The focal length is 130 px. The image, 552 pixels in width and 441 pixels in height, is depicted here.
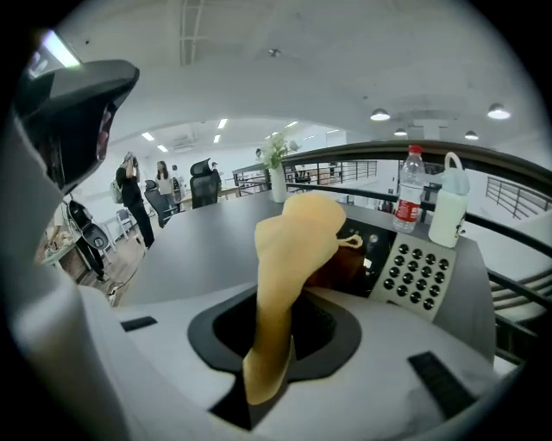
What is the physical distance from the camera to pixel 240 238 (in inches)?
15.04

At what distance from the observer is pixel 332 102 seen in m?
2.913

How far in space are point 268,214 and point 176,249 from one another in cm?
36.7

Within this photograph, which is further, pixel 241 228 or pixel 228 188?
pixel 228 188

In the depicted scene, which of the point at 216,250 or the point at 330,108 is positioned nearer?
the point at 216,250

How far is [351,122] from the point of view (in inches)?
140.86

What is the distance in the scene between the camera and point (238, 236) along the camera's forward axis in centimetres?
39.3

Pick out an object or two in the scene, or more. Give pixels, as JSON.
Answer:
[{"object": "yellow cloth", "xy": [297, 250]}]

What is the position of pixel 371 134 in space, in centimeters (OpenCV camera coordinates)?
(405.8, -358.9, 429.4)

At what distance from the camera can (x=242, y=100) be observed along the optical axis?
83.00 inches

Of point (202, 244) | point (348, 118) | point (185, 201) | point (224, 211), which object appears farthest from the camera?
point (348, 118)

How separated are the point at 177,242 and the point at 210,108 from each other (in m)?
2.847

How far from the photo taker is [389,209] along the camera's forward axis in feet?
19.405

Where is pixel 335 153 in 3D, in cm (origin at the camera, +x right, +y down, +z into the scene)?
(30.3, -33.1, 59.5)

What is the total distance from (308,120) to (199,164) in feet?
10.443

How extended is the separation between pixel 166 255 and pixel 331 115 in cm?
472.3

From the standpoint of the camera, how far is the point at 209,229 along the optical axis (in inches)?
18.38

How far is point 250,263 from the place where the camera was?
0.270 m
